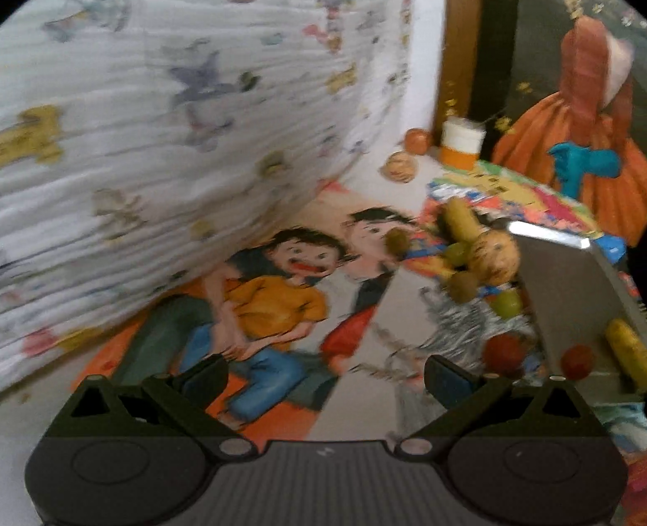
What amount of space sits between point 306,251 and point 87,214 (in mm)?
204

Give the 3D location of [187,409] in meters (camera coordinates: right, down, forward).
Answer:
(-0.036, 0.038, 0.069)

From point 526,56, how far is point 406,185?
2.075 ft

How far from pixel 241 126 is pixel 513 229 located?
372mm

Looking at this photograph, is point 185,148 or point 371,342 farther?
point 371,342

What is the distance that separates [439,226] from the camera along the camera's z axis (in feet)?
1.20

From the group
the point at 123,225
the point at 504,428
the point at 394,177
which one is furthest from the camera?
the point at 394,177

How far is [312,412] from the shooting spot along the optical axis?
0.16m

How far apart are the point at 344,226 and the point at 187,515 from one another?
325 mm

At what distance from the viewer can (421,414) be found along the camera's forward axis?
162mm

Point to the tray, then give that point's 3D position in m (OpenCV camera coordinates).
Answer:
(572, 294), at (0.291, 0.032, 0.271)

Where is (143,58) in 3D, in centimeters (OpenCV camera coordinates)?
(-9.2, -10.7, 11.2)

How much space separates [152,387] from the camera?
79 mm

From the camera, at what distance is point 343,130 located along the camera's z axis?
1.115 ft

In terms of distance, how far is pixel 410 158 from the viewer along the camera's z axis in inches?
18.15

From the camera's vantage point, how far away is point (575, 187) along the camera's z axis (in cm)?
67.0

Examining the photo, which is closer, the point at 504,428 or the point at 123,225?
the point at 504,428

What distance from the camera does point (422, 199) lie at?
1.408 feet
